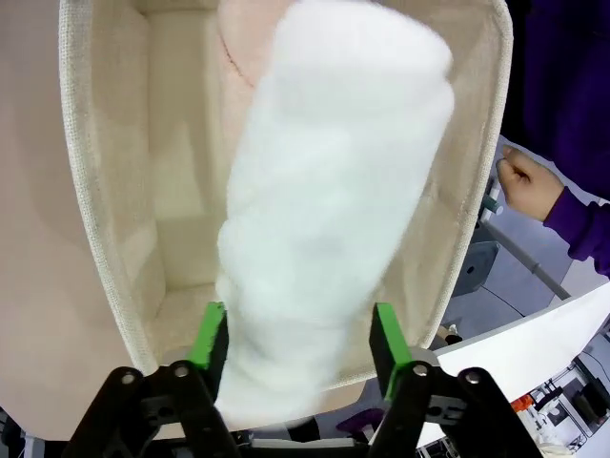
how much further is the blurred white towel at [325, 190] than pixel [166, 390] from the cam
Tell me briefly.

Around 0.022 m, I think.

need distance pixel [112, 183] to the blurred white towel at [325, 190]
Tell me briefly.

Approximately 0.116 m.

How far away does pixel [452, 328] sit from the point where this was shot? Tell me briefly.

Somewhere near 2.112 m.

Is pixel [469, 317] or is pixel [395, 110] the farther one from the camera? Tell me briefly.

It's pixel [469, 317].

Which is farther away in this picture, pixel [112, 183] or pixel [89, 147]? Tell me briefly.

Pixel [112, 183].

